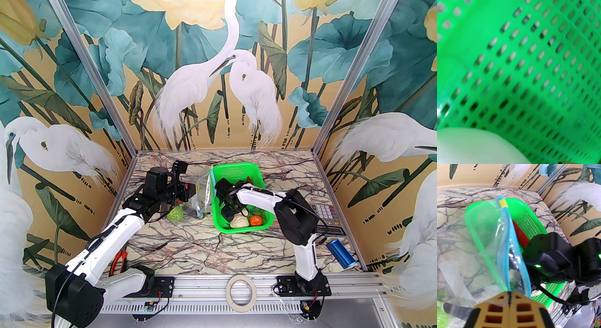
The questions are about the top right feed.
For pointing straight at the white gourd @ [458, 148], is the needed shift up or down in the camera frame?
up
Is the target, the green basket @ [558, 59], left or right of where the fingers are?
right
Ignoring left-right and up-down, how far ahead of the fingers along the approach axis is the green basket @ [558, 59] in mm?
28
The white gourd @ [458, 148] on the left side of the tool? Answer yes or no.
yes
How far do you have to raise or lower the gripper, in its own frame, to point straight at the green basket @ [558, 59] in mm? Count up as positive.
+59
